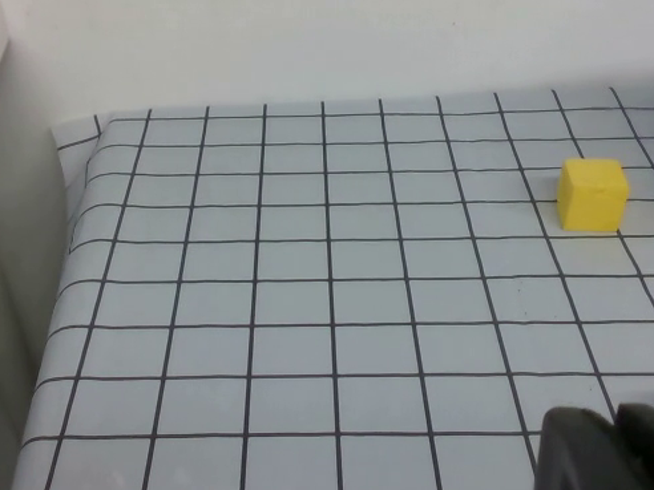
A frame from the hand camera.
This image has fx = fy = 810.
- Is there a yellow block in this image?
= yes
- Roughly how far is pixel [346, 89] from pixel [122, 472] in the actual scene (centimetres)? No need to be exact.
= 44
